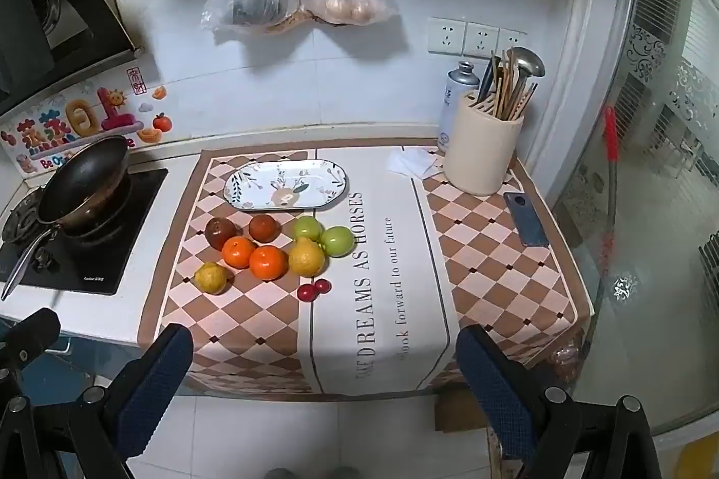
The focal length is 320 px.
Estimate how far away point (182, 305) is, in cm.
54.7
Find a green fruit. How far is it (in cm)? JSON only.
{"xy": [339, 240], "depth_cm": 56.5}
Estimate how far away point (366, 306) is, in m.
0.53
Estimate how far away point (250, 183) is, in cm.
73.3
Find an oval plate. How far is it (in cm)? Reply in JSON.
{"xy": [279, 184], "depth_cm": 72.1}
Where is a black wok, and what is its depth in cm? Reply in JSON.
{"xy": [76, 193], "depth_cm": 68.8}
